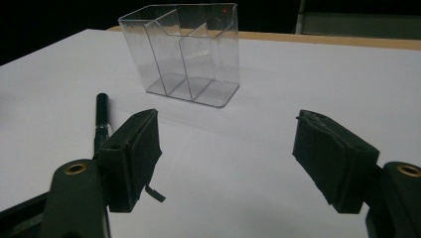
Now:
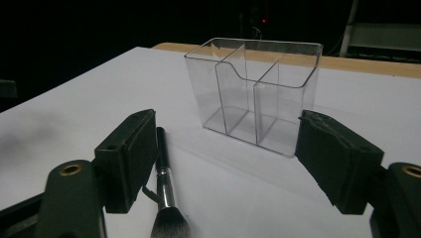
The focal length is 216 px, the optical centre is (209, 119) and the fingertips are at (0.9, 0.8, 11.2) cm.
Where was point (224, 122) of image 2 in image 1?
[163, 85]
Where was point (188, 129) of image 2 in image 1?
[131, 95]
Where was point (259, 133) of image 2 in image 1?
[194, 91]
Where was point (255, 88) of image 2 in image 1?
[181, 43]
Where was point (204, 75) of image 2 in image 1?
[139, 41]
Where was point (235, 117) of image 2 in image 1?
[175, 82]
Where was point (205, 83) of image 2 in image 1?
[142, 51]
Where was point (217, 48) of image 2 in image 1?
[153, 14]
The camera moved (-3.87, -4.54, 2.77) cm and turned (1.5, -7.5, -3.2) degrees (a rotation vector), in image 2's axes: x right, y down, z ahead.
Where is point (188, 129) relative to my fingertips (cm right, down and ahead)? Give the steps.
In image 1: (131, 95)
Lens distortion: small
With the camera's turn undone = (131, 95) rotated by (-1.5, 7.5, 3.2) degrees = (163, 98)
Disparity in y = 98 - 129 = -31 px
Pixels from centre = 98 - 119 = -21 px
Depth = (focal length * move down - pixels from centre * move ahead) / disparity = (216 * (-4.54) - (-21) * 2.77) / (-31) = (-980.64 - (-58.17)) / (-31) = -922.47 / (-31) = 29.8 cm
Right of the camera = (x - centre x) * depth / focal length = (188 - 209) * 29.8 / 216 = -2.9 cm
Down from the camera = (y - centre y) * depth / focal length = (129 - 119) * 29.8 / 216 = 1.4 cm
Offset = (right, down, depth) - fingertips = (-2.9, 1.4, 29.8) - (0.9, 0.8, 11.2) = (-3.8, 0.6, 18.6) cm
Would the fingertips close on that exact spot? no
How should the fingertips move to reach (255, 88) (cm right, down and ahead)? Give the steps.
In image 1: (181, 43)
Lens distortion: small
With the camera's turn undone = (181, 43) rotated by (-1.5, 7.5, 3.2) degrees = (214, 49)
Disparity in x = 214 - 255 = -41 px
Pixels from centre = 214 - 209 = 5 px
Depth = (focal length * move right - pixels from centre * move ahead) / disparity = (216 * (-3.87) - 5 * 2.77) / (-41) = (-835.92 - 13.85) / (-41) = -849.77 / (-41) = 20.7 cm
Right of the camera = (x - centre x) * depth / focal length = (255 - 209) * 20.7 / 216 = 4.4 cm
Down from the camera = (y - centre y) * depth / focal length = (88 - 119) * 20.7 / 216 = -3.0 cm
Offset = (right, down, depth) - fingertips = (4.4, -3.0, 20.7) - (0.9, 0.8, 11.2) = (3.5, -3.8, 9.5) cm
Would the fingertips close on that exact spot? no
